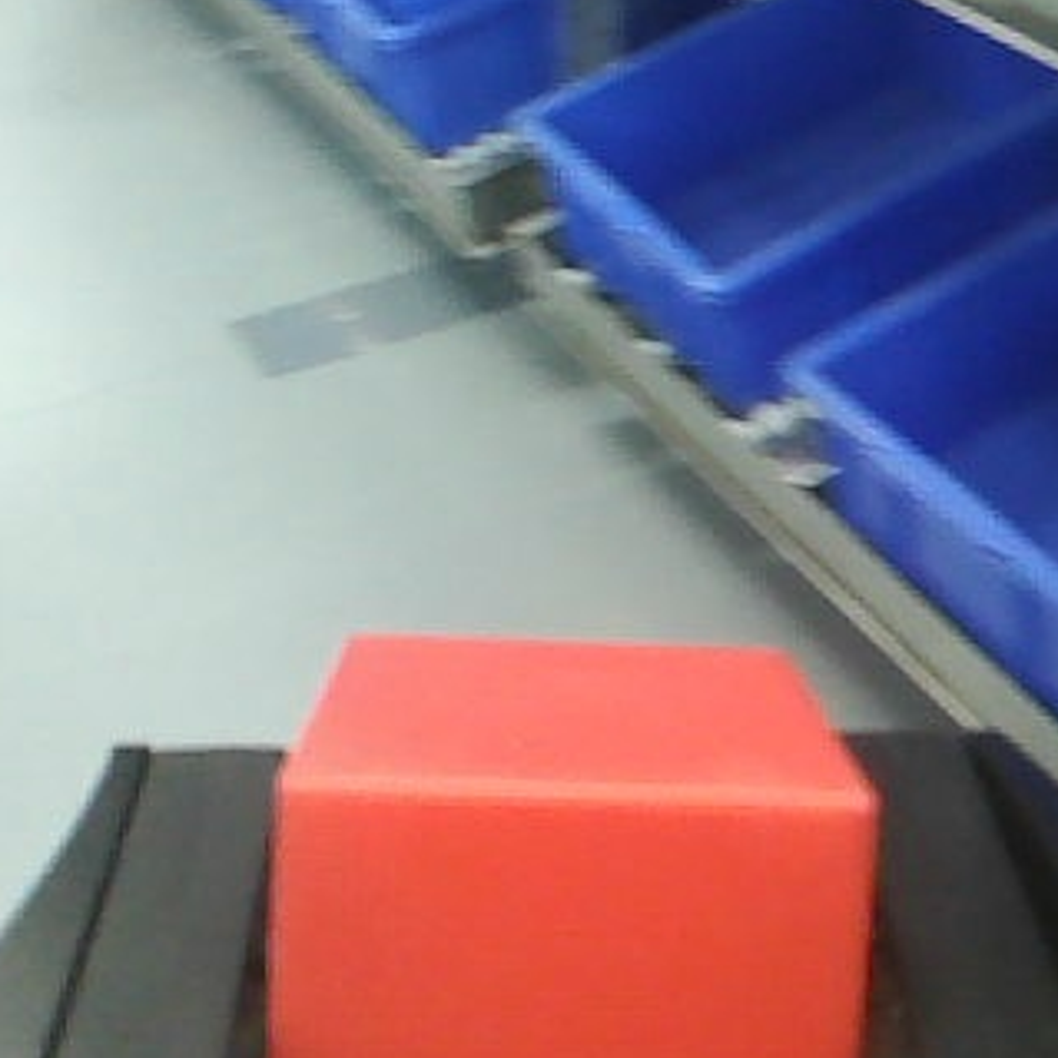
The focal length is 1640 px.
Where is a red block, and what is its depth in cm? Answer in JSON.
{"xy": [565, 973], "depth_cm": 9.2}
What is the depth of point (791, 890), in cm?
8.3
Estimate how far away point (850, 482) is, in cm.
135.3
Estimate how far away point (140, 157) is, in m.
2.301
